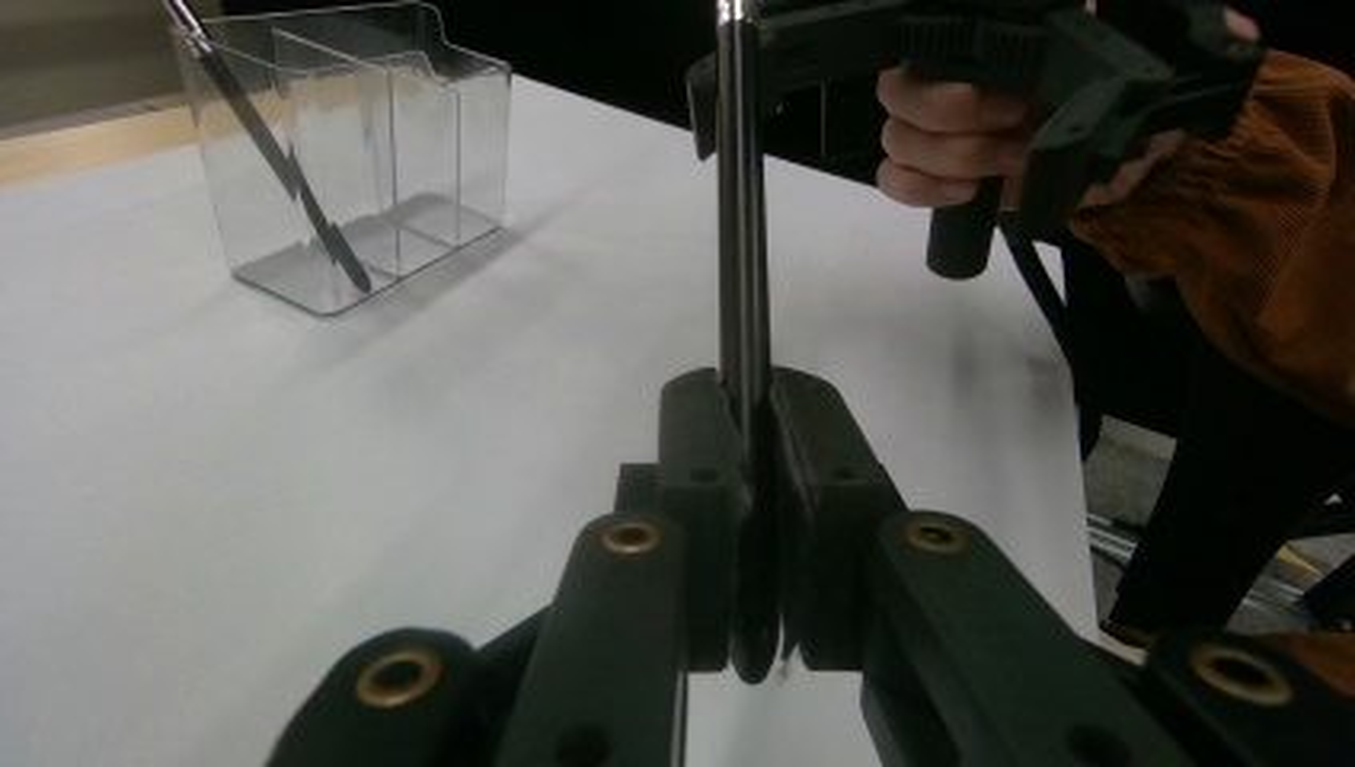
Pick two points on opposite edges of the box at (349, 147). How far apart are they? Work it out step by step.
Physical size ~ 13.3 cm
Edges: (208, 182), (506, 110)
Apparent size = sqrt((506 - 208)**2 + (182 - 110)**2) = 307 px
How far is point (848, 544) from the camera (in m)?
0.078
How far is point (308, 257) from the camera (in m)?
0.275
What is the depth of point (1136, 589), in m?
0.476
